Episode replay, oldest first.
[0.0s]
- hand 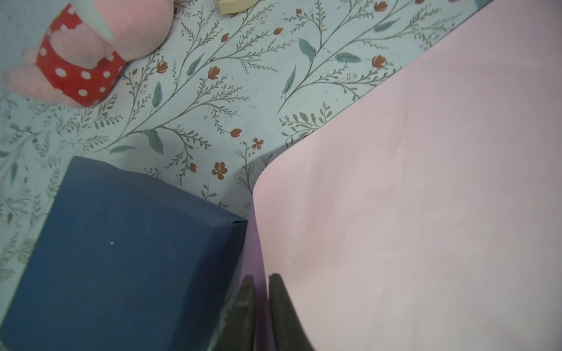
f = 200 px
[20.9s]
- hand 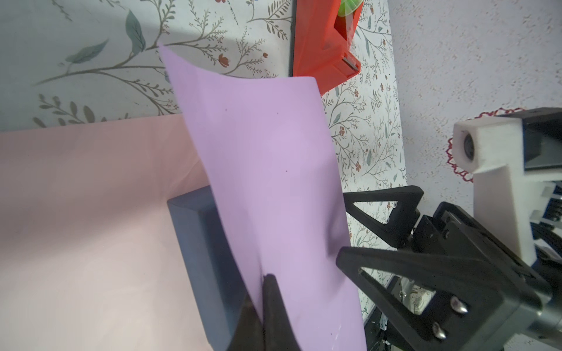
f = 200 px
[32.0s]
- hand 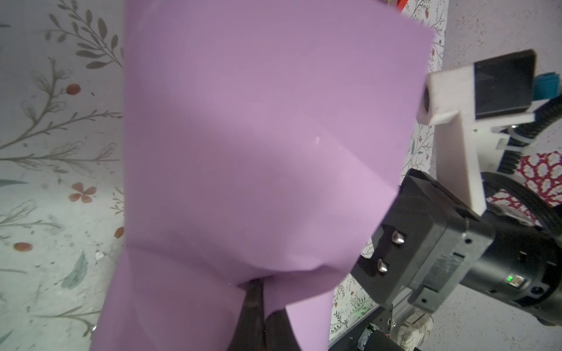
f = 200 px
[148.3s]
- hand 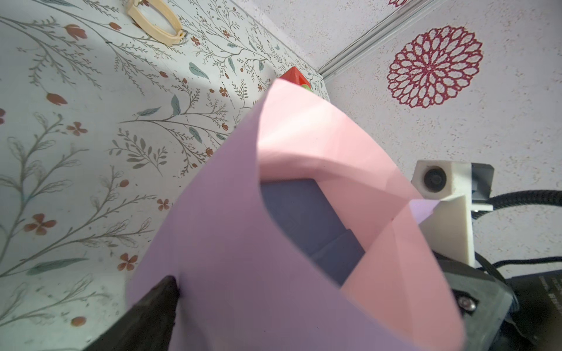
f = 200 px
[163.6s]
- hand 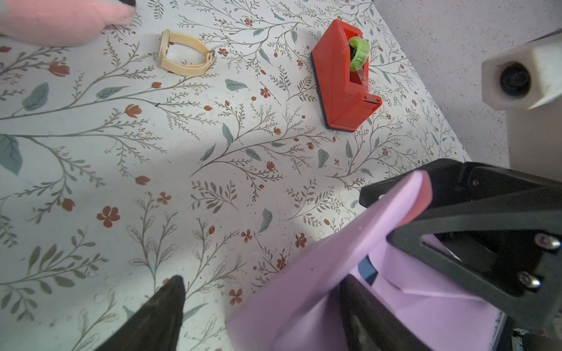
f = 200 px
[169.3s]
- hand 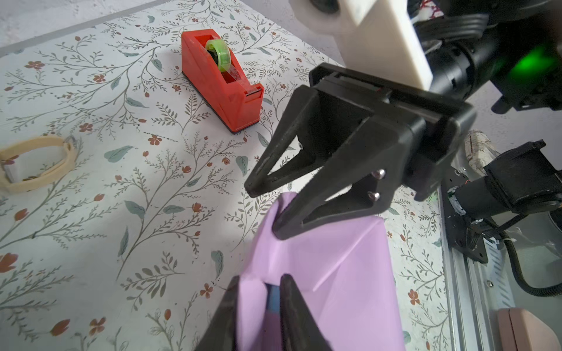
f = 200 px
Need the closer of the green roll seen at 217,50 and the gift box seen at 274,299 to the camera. gift box
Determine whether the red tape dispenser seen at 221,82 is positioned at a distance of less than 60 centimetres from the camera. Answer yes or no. Yes.
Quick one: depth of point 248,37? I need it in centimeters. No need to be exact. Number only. 48
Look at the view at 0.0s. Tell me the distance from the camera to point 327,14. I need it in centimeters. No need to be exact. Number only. 20
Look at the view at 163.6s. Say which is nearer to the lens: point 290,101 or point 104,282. point 104,282
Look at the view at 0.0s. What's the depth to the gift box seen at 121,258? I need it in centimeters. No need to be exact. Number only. 12
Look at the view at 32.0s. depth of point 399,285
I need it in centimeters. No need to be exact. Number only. 12
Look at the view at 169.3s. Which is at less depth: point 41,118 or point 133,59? point 41,118
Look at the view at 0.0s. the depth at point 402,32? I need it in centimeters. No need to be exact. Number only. 17
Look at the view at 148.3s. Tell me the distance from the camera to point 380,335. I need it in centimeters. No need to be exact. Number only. 7
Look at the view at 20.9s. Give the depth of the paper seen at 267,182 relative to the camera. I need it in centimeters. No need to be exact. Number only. 11
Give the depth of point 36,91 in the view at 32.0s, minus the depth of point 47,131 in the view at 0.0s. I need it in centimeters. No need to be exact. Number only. -16
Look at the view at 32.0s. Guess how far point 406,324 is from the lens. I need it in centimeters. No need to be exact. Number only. 47
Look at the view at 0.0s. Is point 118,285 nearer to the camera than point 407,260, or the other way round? point 118,285
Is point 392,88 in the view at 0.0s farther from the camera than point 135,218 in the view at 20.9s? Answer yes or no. Yes.
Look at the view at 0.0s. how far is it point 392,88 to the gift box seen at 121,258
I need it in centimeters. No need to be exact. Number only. 24
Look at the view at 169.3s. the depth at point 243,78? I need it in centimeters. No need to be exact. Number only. 31
